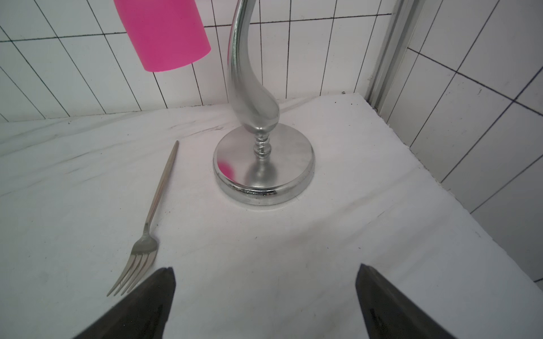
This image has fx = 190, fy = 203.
Query: fingertips to the fork at (x=146, y=246) under 30 cm?
A. No B. Yes
Result: B. Yes
